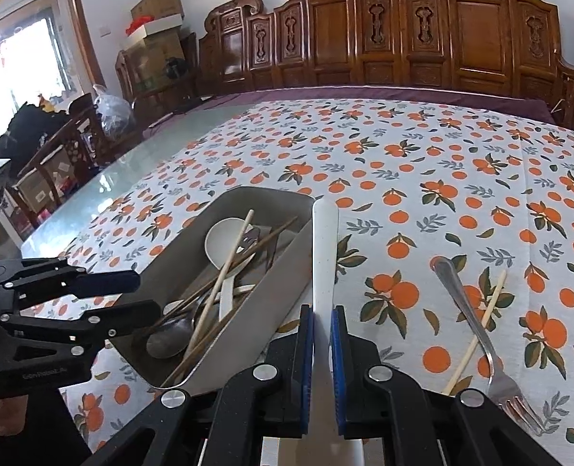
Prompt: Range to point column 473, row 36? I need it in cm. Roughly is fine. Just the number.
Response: 81

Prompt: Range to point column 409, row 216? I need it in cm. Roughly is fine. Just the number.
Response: 29

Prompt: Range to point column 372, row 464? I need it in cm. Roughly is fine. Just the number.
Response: 13

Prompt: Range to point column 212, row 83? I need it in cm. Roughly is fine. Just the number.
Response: 183

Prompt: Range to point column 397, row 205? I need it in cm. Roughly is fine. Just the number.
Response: 31

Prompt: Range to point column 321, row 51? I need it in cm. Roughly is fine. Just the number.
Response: 127

